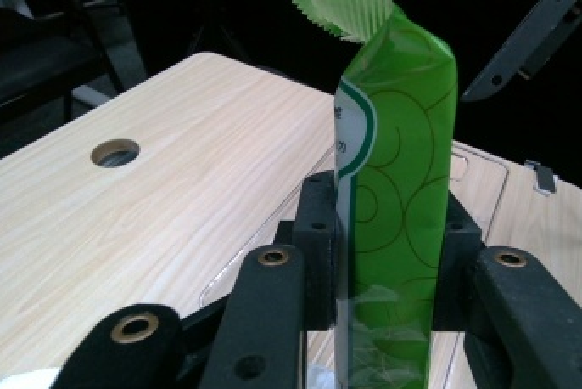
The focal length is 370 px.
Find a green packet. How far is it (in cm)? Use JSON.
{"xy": [394, 99], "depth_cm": 7.0}
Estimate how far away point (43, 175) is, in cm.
37.5
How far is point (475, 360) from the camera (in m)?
0.077
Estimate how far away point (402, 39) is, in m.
0.068
